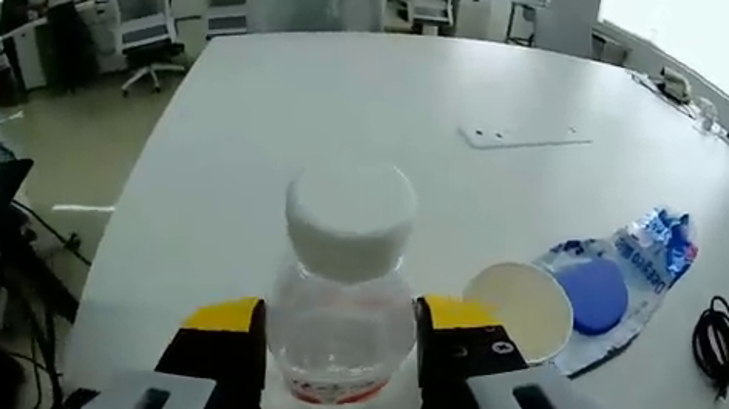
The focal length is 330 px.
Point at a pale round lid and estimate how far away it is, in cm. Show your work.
Position in the image: (351, 213)
Opposite edges: (288, 225), (413, 221)
Apparent size = √((413 − 288)² + (225 − 221)²) = 125 px
Actual size ≈ 2.8 cm
Depth = focal length × actual size / apparent size = 330 × 2.8 / 125 = 7.4 cm
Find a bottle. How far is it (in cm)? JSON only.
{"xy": [340, 310], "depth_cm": 8.2}
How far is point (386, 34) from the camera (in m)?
0.887
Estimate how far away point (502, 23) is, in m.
3.250
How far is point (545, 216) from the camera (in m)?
0.312
